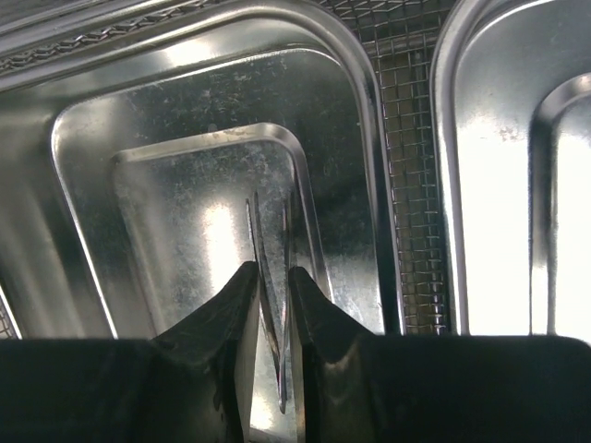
Q: I need to know: is the surface at <365, 320> nearer the camera than the surface at <212, 42> is?
a) Yes
b) No
A: b
Q: Q: distance between the surface at <365, 320> and the surface at <66, 81>?
a) 24.0 cm
b) 15.0 cm
A: b
Q: The surface at <148, 329> closer than the surface at <442, 311>?
a) No
b) Yes
A: a
Q: Let me know the depth of the surface at <189, 228>.
a) 8.1 cm
b) 17.1 cm
c) 3.9 cm
A: b
Q: Distance from the surface at <189, 228> to the surface at <442, 311>?
a) 10.8 cm
b) 2.9 cm
c) 5.6 cm
A: a
